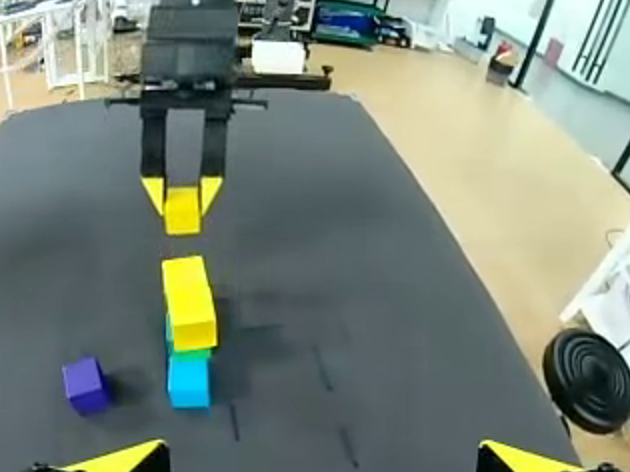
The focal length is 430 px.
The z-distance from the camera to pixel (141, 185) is 0.506 m.
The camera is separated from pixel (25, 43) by 2.953 m.
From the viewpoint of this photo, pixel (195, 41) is 0.277 m away.
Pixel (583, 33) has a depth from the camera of 3.159 m.
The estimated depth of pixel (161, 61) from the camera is 0.254 m.
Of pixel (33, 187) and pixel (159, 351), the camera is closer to pixel (159, 351).
